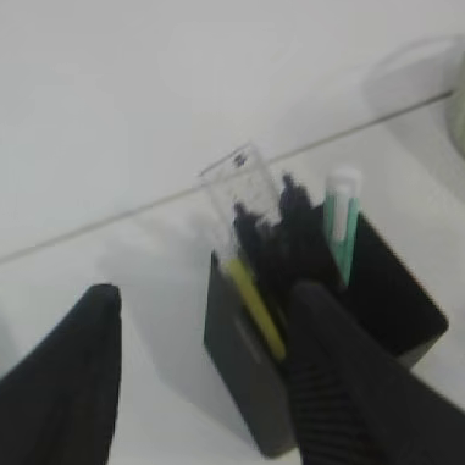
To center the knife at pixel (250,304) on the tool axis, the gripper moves 0.8 inches to the right and 2.7 inches down.
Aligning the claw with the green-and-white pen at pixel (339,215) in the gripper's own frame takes 2.4 inches to the right and 1.5 inches down.
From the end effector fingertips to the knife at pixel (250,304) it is 5.4 inches.
